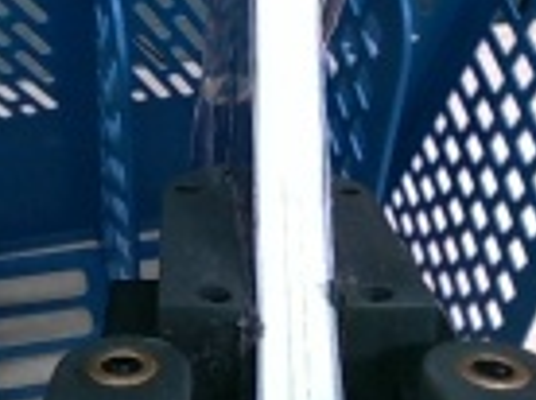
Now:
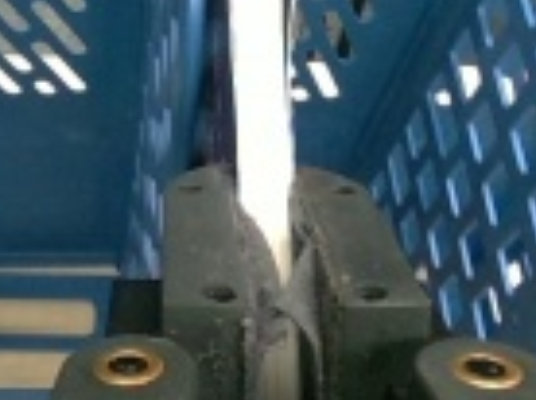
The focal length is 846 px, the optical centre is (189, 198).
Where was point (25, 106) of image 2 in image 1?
[15, 125]
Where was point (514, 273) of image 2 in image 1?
hidden
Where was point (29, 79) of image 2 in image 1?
[16, 105]
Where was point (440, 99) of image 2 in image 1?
hidden
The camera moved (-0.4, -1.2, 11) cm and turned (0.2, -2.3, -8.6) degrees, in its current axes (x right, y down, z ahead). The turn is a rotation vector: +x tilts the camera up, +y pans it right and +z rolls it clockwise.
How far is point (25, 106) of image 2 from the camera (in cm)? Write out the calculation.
Same point in image 1: (15, 125)
Lens distortion: small
Without the rotation = (15, 125) rotated by (-0.2, 2.3, 8.6) degrees = (63, 106)
Shift in x = 63 - 25 = 38 px
Pixels from centre = 63 - 189 = -126 px
Depth = (focal length * move right - pixels from centre * move ahead) / shift = (846 * (-0.4) - (-126) * 11) / 38 = (-338.4 - (-1386)) / 38 = 1047.6 / 38 = 27.6 cm
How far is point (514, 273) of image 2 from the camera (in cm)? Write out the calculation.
Same point in image 1: hidden, so can't triangulate
Depth by eye ~ 19.9 cm
